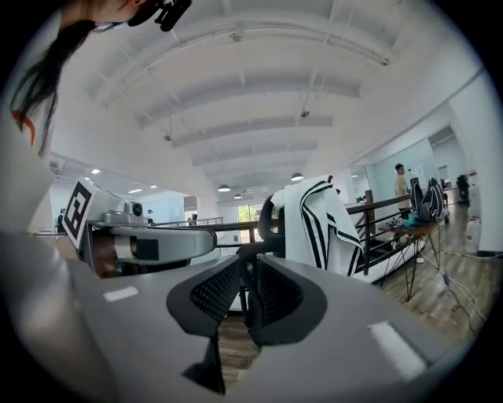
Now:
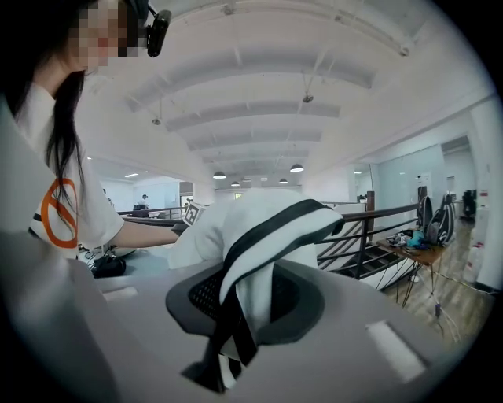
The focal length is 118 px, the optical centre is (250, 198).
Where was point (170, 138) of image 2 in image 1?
[176, 154]
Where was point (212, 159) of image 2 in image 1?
[216, 173]
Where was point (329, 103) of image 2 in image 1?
[322, 114]
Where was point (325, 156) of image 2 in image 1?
[323, 163]
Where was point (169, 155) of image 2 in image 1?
[175, 170]
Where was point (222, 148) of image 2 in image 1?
[224, 162]
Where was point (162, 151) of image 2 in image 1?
[168, 166]
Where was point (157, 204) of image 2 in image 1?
[161, 218]
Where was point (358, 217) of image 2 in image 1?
[359, 209]
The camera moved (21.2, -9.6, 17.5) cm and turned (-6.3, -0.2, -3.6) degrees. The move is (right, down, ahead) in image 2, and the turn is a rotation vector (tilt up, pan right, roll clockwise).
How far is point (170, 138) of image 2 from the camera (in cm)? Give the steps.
Match in image 1: (176, 154)
Lens distortion: too large to triangulate
Depth: about 354.0 cm
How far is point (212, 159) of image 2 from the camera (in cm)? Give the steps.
Match in image 1: (216, 173)
Lens distortion: small
Corrected for the turn = (216, 173) rotated by (6.3, 0.2, 3.6) degrees = (217, 157)
Parallax in x = 217 - 212 = 5 px, too small to triangulate
Depth: about 572.0 cm
